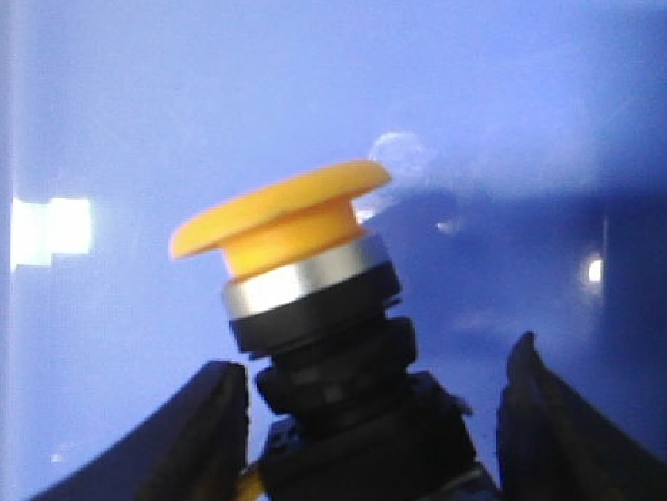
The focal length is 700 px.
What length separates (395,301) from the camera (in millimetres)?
116

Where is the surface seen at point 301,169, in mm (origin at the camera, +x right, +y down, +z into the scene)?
(-8, -20, 170)

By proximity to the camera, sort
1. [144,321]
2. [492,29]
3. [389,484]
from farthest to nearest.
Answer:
1. [144,321]
2. [492,29]
3. [389,484]

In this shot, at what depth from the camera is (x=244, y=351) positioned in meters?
0.11

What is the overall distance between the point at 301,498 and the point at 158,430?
0.03m

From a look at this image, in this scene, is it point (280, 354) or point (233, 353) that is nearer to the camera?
point (280, 354)

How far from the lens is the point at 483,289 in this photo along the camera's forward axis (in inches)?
6.22

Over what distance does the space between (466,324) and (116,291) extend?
8.9cm

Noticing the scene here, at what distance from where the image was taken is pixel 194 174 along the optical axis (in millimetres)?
177

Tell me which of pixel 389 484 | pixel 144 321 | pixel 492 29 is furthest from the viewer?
pixel 144 321

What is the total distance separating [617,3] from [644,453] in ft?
0.34

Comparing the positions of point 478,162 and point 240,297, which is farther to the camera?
point 478,162

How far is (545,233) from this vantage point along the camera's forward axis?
154 millimetres

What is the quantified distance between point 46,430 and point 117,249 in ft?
0.17

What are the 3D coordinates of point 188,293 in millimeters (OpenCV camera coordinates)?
(-36, 11, 179)

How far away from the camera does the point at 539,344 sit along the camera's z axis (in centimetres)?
15.5

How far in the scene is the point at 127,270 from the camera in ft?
0.60

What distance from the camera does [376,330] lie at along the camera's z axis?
11.1 cm

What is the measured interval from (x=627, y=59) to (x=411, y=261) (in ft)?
0.21

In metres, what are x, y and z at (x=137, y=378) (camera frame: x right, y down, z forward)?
(-0.050, 0.033, 0.183)

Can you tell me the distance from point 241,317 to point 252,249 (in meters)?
0.01

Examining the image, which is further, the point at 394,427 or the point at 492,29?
the point at 492,29

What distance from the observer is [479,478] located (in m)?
0.11
